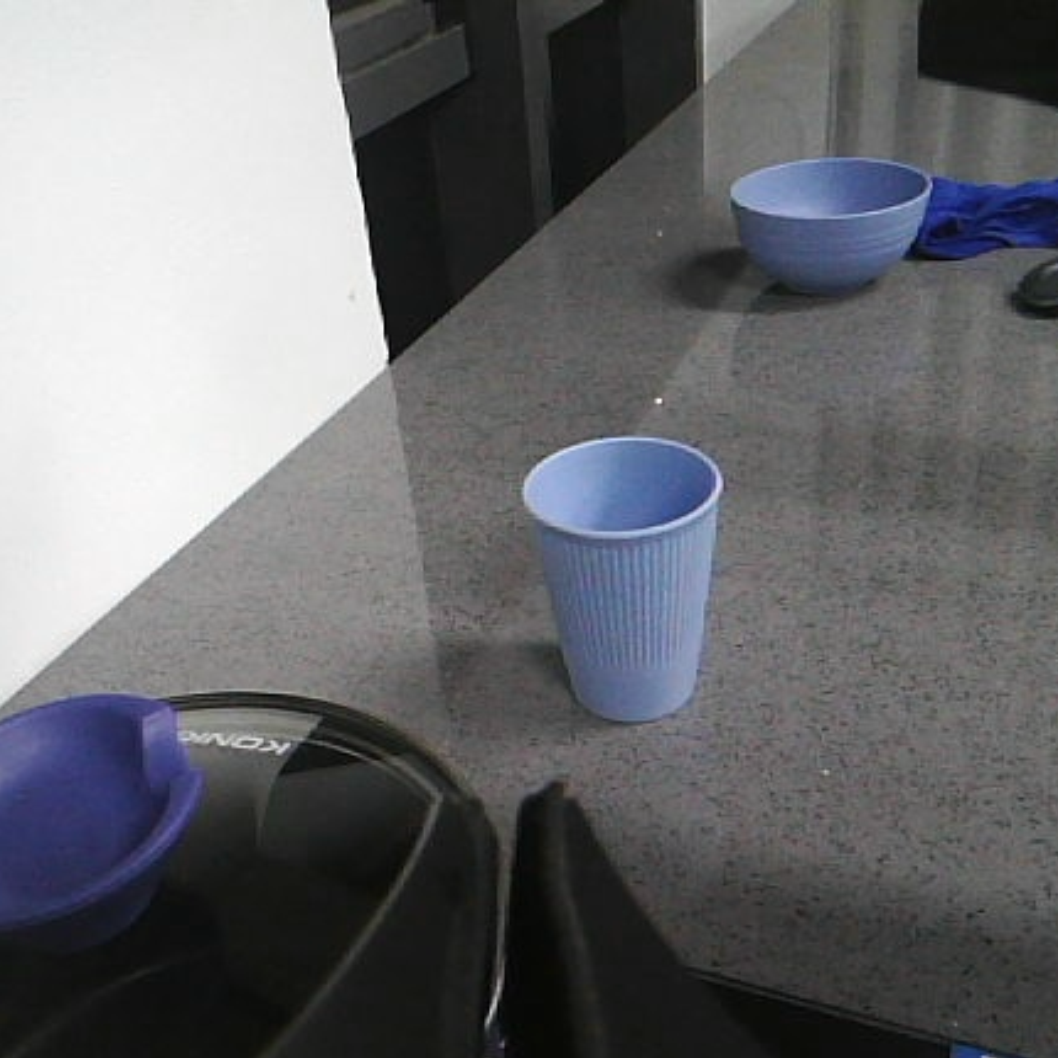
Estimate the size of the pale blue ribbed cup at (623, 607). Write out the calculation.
Actual size ≈ 12.3 cm
Edges: (623, 439), (623, 719)
Apparent size = 719 − 439 = 280 px
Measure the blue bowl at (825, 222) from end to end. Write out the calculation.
Actual size ≈ 12.6 cm
Edges: (739, 226), (918, 226)
Apparent size = 918 − 739 = 179 px
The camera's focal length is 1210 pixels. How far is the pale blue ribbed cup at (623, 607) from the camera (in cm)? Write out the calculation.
Distance from the camera = focal length × actual size / apparent size = 1210 × 12.3 / 280 = 53.2 cm
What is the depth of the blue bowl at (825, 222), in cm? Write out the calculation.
Distance from the camera = focal length × actual size / apparent size = 1210 × 12.6 / 179 = 85.2 cm
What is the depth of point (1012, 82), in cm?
31.7
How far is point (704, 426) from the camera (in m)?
0.761
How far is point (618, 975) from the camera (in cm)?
8.1
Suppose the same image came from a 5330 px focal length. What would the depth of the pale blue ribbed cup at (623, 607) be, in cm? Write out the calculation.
Distance from the camera = focal length × actual size / apparent size = 5330 × 12.3 / 280 = 234.1 cm
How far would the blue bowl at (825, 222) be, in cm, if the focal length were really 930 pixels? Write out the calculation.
Distance from the camera = focal length × actual size / apparent size = 930 × 12.6 / 179 = 65.5 cm
